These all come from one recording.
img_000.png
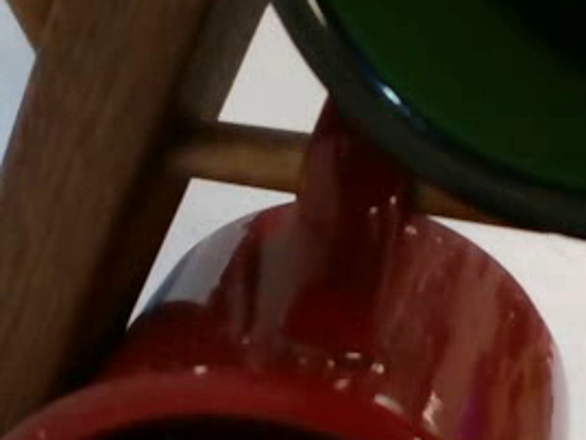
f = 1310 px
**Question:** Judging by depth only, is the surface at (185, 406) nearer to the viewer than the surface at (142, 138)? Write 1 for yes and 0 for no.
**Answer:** 1

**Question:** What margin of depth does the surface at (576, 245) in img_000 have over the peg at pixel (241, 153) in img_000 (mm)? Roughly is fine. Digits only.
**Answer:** 314

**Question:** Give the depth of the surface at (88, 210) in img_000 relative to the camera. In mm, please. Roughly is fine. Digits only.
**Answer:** 191

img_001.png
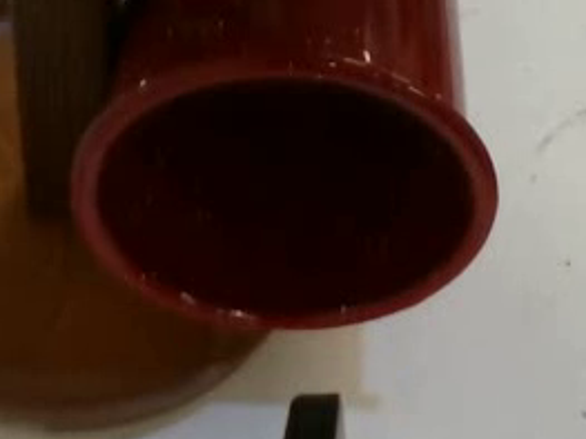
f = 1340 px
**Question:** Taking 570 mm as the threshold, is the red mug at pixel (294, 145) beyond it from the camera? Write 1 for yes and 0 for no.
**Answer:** 0

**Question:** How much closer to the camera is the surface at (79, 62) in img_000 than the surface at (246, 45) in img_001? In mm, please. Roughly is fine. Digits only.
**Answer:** 109

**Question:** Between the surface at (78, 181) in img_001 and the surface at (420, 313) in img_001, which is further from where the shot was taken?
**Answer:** surface at (420, 313) in img_001

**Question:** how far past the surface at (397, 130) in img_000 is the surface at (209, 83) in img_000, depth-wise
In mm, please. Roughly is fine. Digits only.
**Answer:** 48

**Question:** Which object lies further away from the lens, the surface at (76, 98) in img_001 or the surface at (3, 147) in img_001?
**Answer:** surface at (3, 147) in img_001

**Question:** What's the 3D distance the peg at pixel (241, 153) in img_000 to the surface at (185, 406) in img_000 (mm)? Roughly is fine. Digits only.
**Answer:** 42

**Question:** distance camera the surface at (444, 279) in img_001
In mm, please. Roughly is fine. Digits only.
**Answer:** 336

